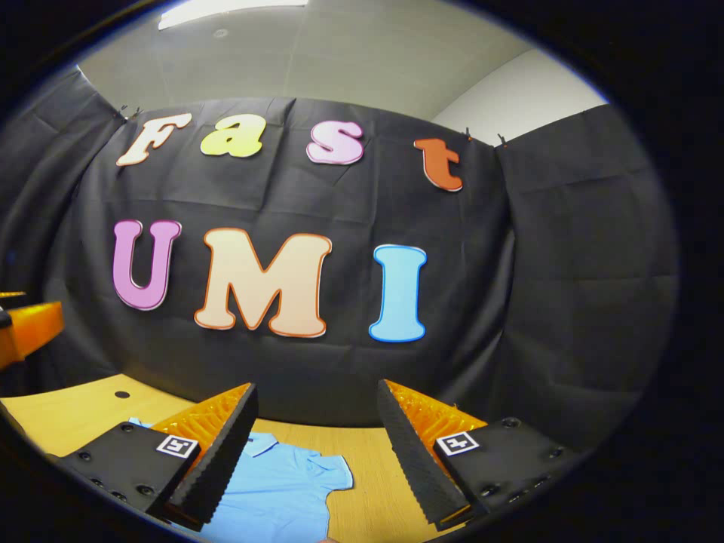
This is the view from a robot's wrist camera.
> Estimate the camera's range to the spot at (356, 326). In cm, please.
Roughly 62.8 centimeters.
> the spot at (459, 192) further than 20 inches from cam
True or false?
true
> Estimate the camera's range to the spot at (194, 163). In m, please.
About 0.555 meters.
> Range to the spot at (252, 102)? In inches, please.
Its depth is about 26.9 inches.
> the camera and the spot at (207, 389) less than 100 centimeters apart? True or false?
true
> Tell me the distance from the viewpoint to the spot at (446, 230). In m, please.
The depth is 0.774 meters.
